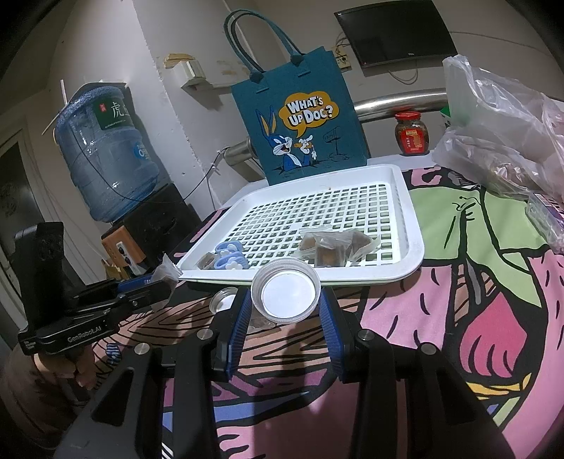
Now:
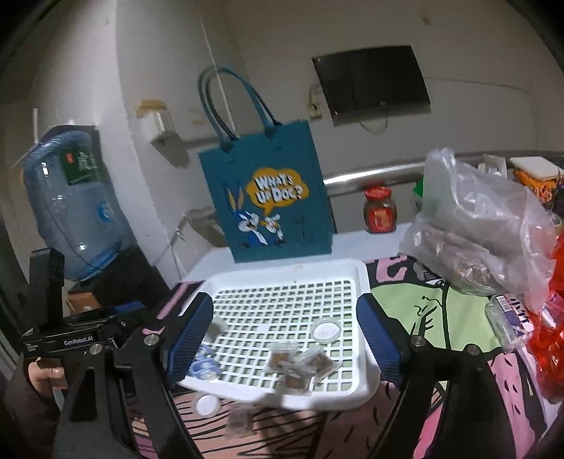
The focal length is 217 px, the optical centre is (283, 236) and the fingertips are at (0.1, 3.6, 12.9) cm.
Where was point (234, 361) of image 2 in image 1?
[264, 256]
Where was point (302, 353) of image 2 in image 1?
[336, 233]
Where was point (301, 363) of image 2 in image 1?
[334, 235]
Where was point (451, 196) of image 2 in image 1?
[471, 92]
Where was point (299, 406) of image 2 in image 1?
[334, 279]
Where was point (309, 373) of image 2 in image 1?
[343, 243]
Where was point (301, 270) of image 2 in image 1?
[335, 176]
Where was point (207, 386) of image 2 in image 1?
[231, 275]
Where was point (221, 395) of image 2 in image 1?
[246, 280]
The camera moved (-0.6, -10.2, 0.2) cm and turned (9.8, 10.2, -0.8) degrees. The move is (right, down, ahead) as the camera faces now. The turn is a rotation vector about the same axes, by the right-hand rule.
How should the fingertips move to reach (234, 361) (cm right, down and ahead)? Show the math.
Same point in image 1: (264, 256)
Lens distortion: too large to triangulate
Depth by eye ≈ 26.0 cm
Right of the camera ≈ -6.8 cm
Down from the camera ≈ 17.2 cm
From the fingertips = (right, down, depth) − fingertips = (-6.8, 17.2, 26.0) − (0.1, 3.6, 12.9) = (-6.9, 13.6, 13.1) cm
Between the fingers? no
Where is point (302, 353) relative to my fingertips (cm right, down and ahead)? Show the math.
Same point in image 1: (336, 233)
Lens distortion: too large to triangulate
Depth by eye ≈ 22.7 cm
Right of the camera ≈ 2.2 cm
Down from the camera ≈ 13.7 cm
From the fingertips = (right, down, depth) − fingertips = (2.2, 13.7, 22.7) − (0.1, 3.6, 12.9) = (2.1, 10.1, 9.8) cm
Between the fingers? no
